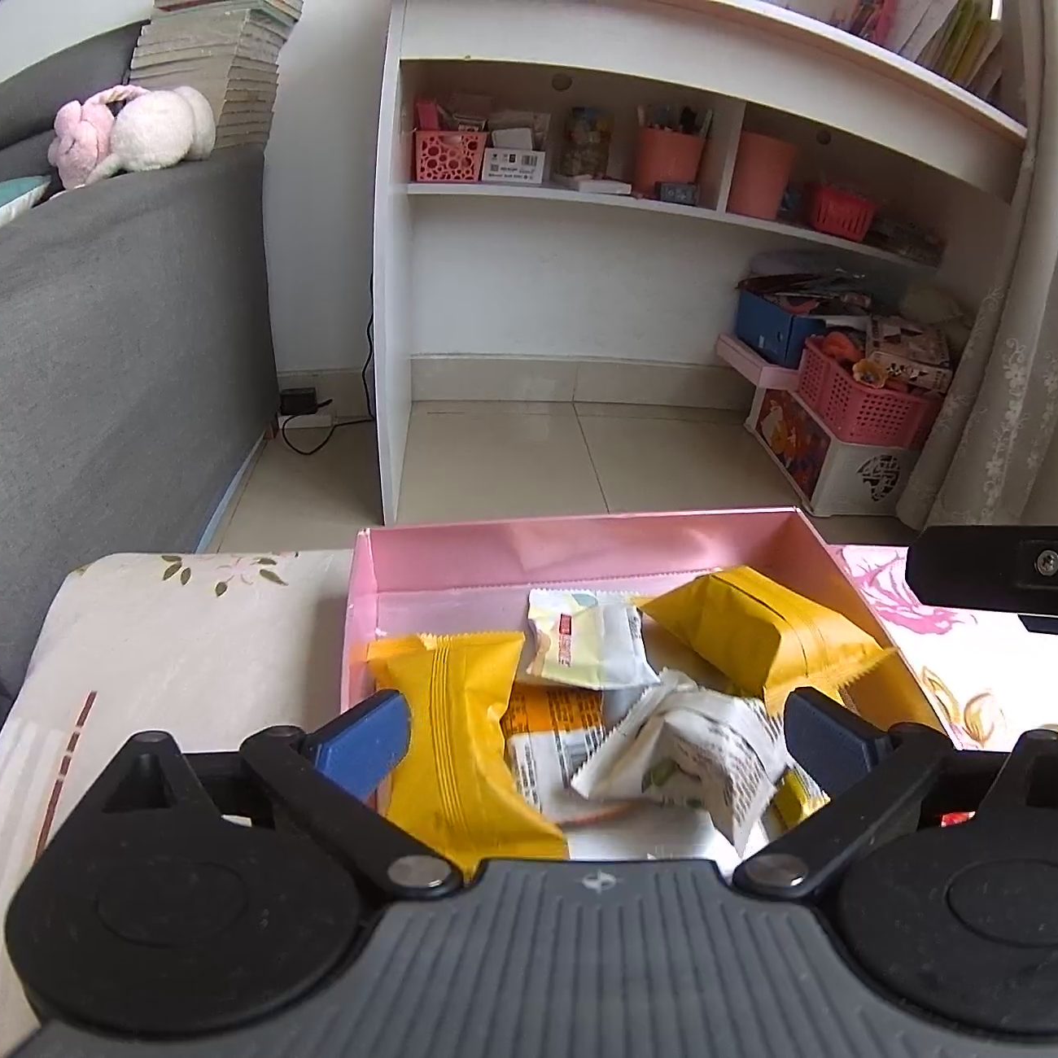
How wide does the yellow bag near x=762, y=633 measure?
4.9 centimeters

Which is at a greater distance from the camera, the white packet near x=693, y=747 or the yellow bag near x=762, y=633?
The yellow bag

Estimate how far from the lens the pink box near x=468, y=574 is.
32.2 centimeters

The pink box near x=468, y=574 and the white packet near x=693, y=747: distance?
16.4 centimeters

